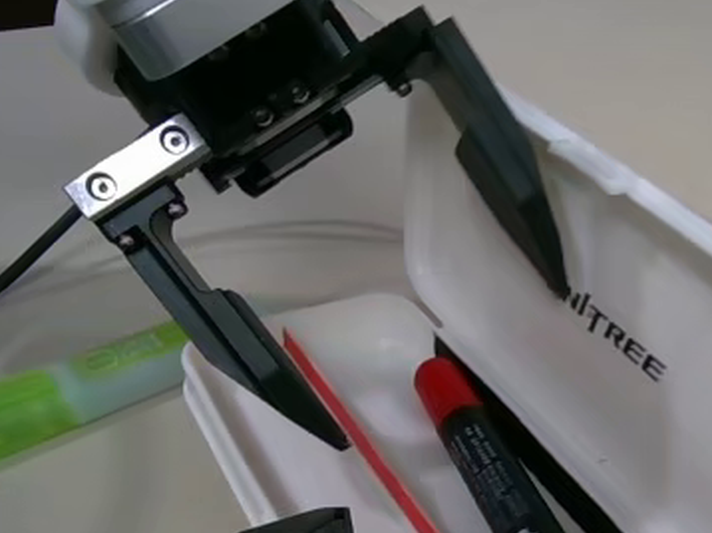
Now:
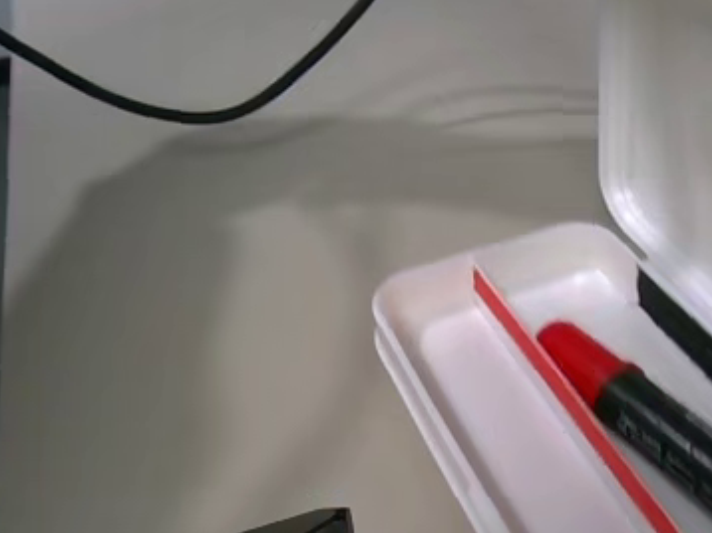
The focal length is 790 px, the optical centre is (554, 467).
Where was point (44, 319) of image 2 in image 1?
out of view
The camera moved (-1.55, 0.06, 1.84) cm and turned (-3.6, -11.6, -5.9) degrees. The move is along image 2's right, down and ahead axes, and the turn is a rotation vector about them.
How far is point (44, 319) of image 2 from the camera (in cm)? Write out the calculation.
In image 1: out of view, so can't triangulate
Depth: about 25.7 cm
